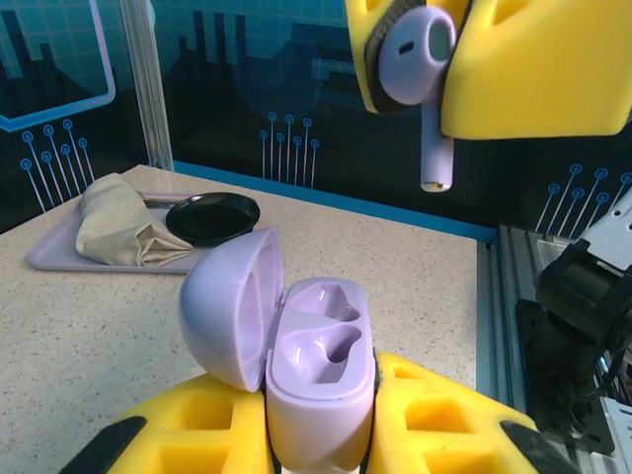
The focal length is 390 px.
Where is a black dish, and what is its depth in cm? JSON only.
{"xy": [212, 217], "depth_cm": 63.7}
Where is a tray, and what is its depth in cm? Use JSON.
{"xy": [49, 259], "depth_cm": 53.8}
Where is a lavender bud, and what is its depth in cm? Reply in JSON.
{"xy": [420, 44], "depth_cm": 6.2}
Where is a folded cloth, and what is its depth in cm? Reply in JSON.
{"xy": [118, 232], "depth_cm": 52.6}
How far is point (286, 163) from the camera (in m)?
0.790
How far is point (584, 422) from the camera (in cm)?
37.0
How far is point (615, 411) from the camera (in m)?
0.392
